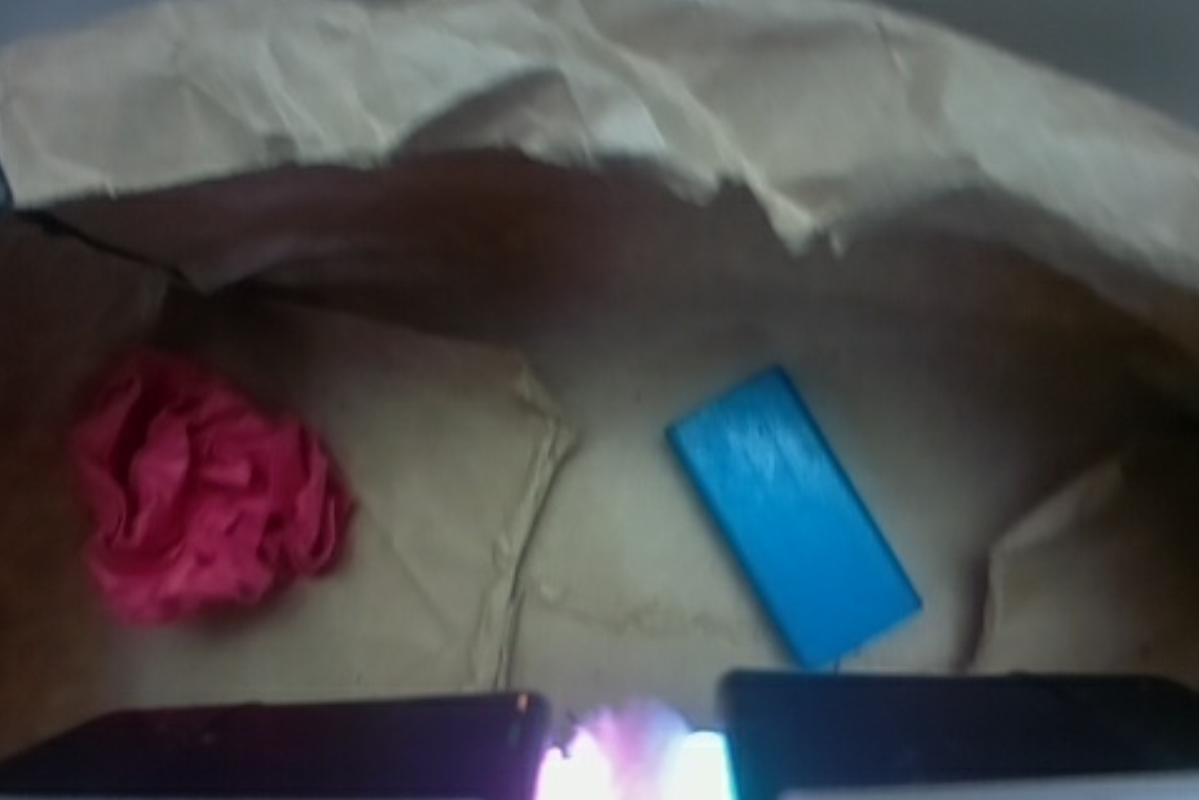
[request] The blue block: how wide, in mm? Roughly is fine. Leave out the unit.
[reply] 28
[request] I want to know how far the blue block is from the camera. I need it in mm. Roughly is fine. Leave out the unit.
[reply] 171
